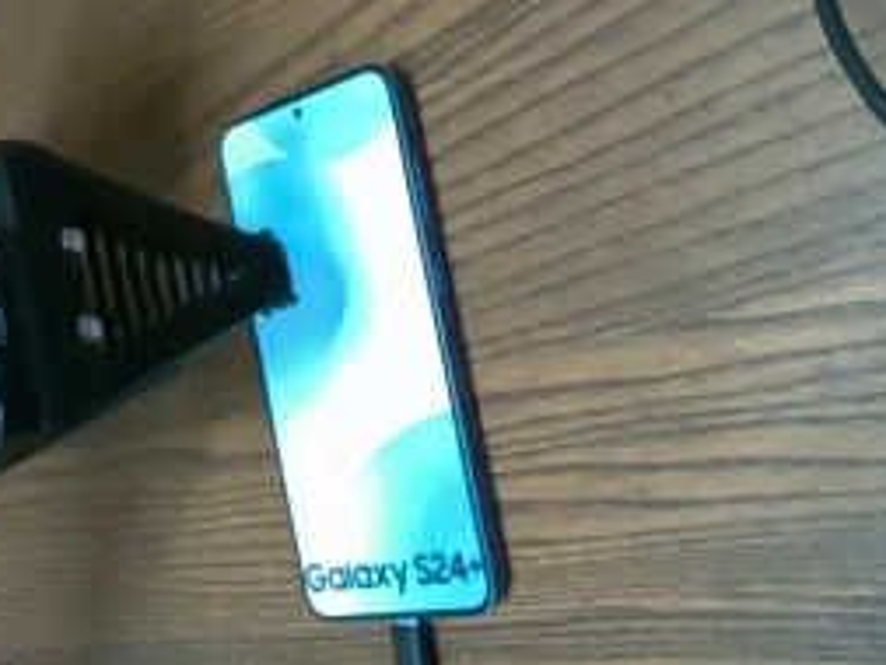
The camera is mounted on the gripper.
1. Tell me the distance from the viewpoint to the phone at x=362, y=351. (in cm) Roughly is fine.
33cm.
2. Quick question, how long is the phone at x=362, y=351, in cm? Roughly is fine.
16cm.
